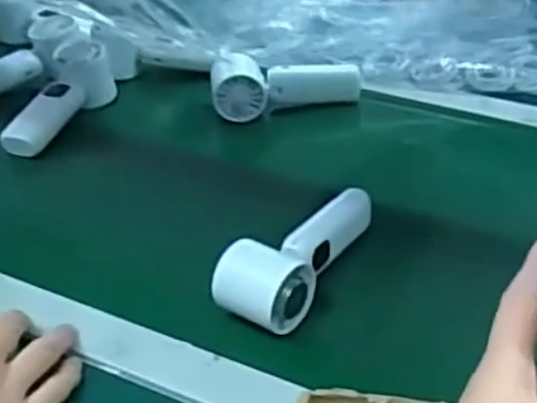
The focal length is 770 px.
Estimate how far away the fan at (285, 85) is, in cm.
83.1
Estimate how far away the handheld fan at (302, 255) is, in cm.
58.3
